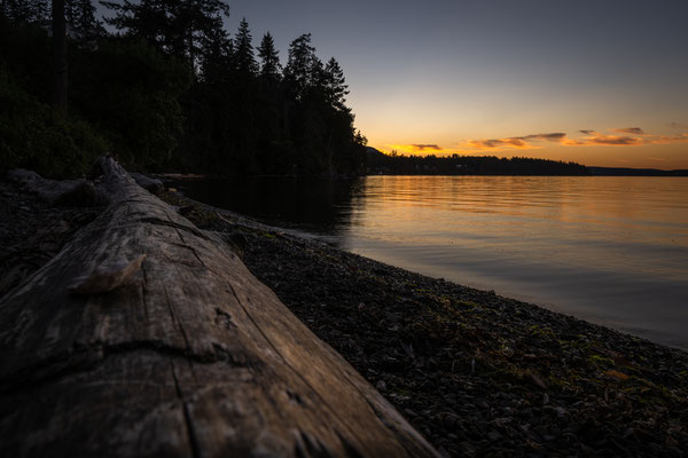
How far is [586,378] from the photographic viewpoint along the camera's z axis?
12.7ft

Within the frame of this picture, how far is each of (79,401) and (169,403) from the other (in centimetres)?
25

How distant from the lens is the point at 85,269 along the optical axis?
89.3 inches

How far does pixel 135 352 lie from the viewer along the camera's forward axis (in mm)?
1320

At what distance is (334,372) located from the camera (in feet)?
5.64

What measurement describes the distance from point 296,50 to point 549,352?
84919mm

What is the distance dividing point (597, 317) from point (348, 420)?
7823 millimetres

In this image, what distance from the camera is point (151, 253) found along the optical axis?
2.53 metres

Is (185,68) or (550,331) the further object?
(185,68)

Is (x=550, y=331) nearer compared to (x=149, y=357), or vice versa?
(x=149, y=357)

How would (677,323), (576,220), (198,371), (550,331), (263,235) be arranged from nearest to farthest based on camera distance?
(198,371) → (550,331) → (677,323) → (263,235) → (576,220)

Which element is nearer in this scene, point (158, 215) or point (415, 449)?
point (415, 449)

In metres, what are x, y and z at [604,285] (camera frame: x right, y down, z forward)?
(6.71, 1.46, 9.41)

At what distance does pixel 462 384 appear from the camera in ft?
10.8

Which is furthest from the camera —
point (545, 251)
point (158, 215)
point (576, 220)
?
point (576, 220)

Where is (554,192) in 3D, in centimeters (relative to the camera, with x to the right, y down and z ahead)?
(2942, -505, 5116)

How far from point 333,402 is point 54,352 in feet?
3.24

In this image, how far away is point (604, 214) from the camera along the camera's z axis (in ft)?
83.0

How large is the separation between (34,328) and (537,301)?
8.83m

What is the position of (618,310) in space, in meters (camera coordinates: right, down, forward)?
(5.72, 1.71, 7.62)

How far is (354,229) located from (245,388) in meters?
16.5

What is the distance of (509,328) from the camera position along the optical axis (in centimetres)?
536

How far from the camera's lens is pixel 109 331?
1.41 m
